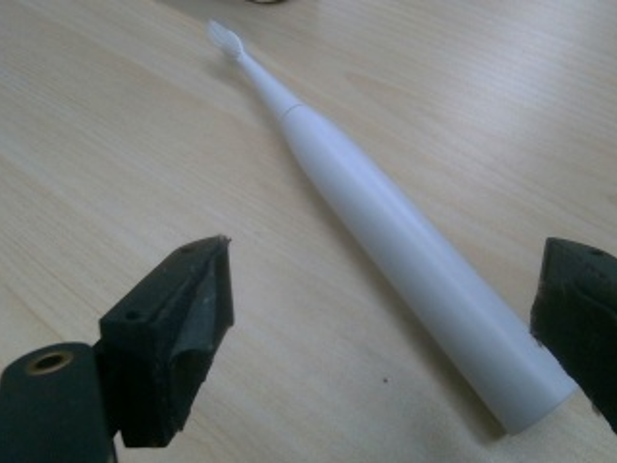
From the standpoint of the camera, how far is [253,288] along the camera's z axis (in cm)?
15.9

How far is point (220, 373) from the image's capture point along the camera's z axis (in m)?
0.142

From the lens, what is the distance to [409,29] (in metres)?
0.262

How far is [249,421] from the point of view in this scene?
13.3 cm

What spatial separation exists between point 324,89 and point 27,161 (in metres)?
0.145

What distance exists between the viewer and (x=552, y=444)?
0.127 metres

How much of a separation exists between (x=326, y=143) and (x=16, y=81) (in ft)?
0.566

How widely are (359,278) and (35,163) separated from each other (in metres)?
0.154

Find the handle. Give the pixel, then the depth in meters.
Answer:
[477, 326], 0.129 meters

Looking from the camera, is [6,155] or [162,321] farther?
[6,155]

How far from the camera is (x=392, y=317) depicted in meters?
0.152

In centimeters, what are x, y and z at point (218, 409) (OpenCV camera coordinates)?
(-2.8, 5.7, 13.5)

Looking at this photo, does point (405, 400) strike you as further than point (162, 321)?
Yes

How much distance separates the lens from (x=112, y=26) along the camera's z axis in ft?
0.856

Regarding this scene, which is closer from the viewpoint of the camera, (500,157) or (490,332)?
(490,332)

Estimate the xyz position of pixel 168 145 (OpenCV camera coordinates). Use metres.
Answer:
(-0.065, -0.040, 0.203)

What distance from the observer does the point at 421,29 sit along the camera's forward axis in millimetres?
263

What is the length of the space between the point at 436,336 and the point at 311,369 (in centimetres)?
4.4
